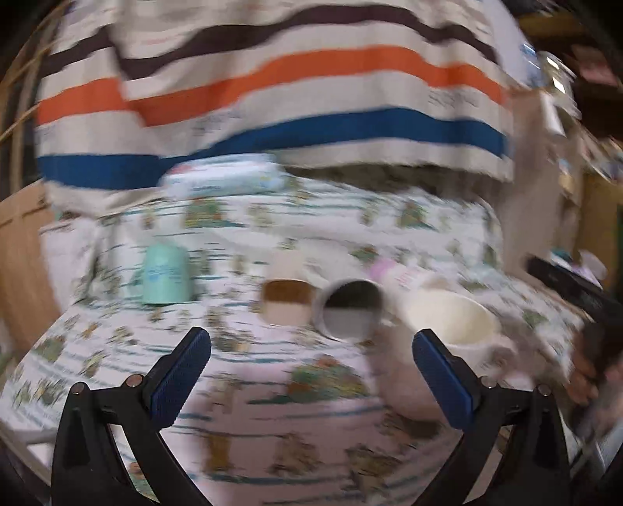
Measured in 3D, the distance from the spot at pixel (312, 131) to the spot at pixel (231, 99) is 18.0 centimeters.
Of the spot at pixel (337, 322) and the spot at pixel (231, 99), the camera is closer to the spot at pixel (337, 322).
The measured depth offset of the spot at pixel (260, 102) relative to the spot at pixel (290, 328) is 8.7 centimeters.
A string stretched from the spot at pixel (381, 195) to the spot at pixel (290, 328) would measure 30.7 centimeters.
